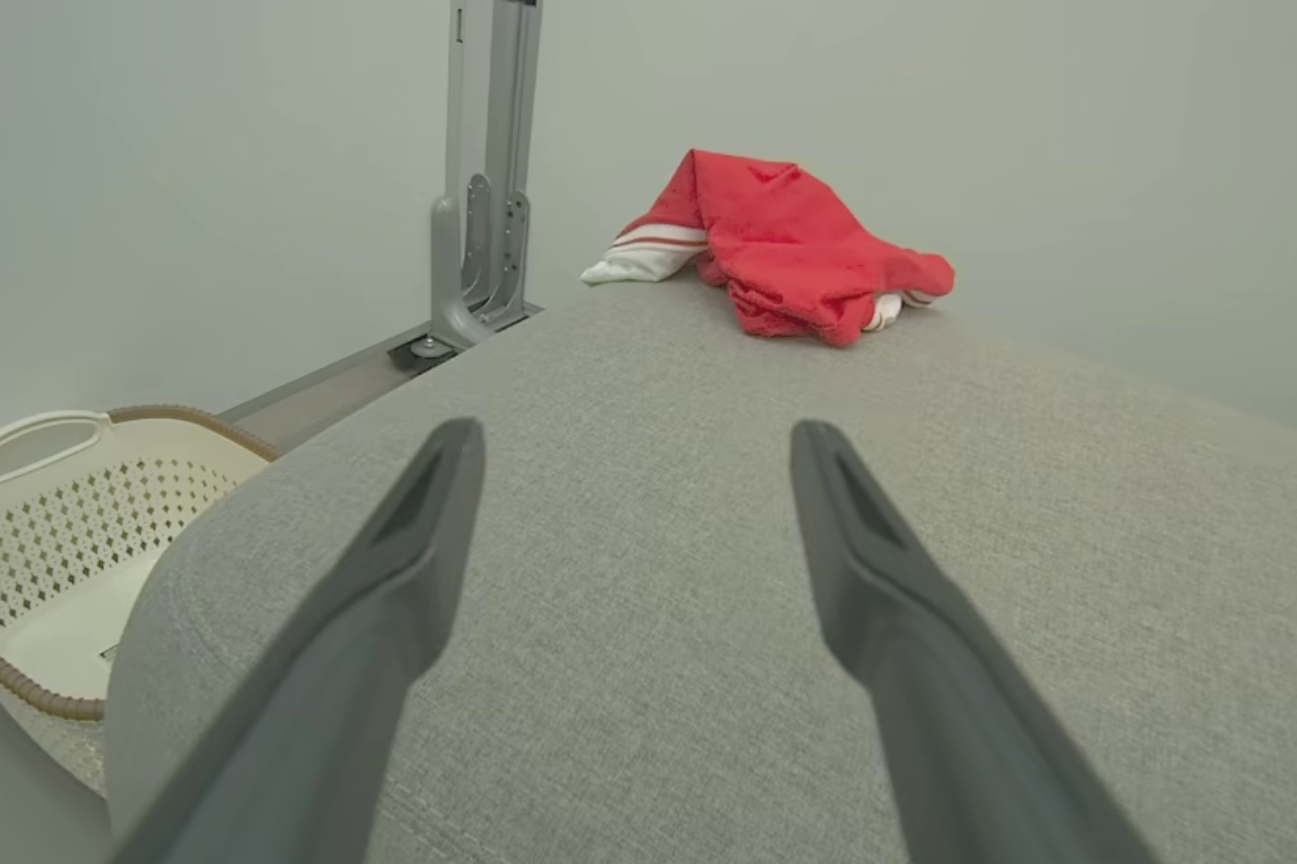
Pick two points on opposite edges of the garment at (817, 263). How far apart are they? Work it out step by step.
Real size ≈ 20.9 cm
Edge pixels: (650, 211), (933, 299)
Apparent size = √((933 - 650)² + (299 - 211)²) = 296 px
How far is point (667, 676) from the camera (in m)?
0.252
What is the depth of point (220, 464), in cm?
66.6
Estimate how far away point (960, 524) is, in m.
0.319
